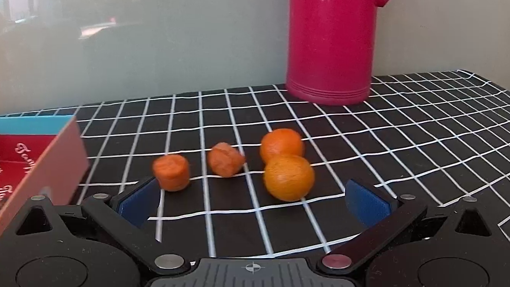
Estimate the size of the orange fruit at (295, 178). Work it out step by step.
Physical span ≈ 3.9 cm
Opposite edges: (263, 178), (314, 178)
Span in the image = 314 - 263 = 51 px
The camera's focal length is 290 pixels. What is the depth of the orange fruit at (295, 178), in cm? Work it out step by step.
Depth = focal length · physical span / span in the image = 290 · 3.9 / 51 = 22.2 cm
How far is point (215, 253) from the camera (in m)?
0.175
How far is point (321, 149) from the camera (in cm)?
28.8
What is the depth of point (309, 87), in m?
0.392
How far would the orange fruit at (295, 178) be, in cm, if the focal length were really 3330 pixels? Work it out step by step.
Depth = focal length · physical span / span in the image = 3330 · 3.9 / 51 = 254.6 cm
